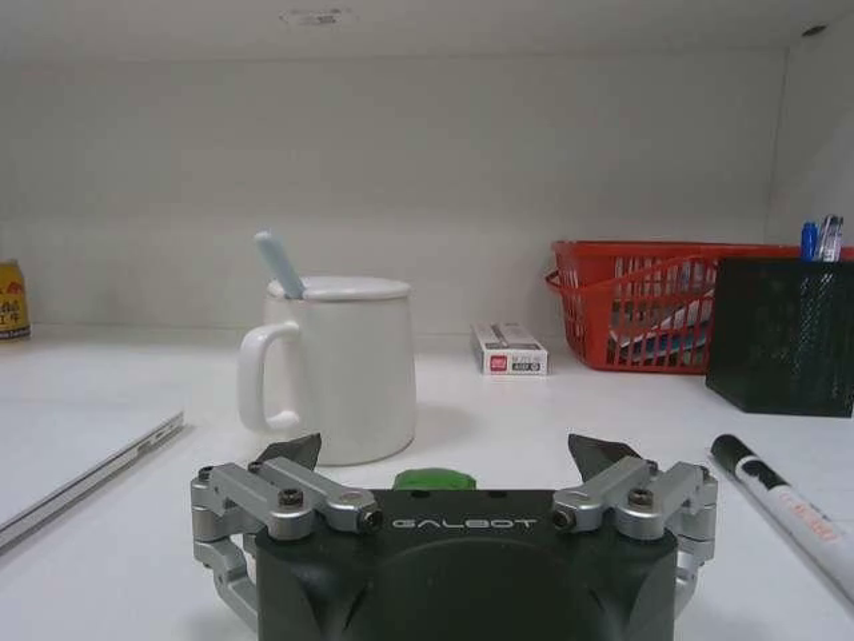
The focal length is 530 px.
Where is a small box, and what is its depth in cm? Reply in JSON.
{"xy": [511, 354], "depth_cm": 48.4}
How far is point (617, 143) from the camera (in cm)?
60.1
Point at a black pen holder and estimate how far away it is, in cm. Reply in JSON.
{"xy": [781, 359], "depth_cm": 37.6}
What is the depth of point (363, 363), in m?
0.295
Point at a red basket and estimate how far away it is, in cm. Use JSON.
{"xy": [638, 299], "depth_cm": 46.6}
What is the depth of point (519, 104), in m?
0.601
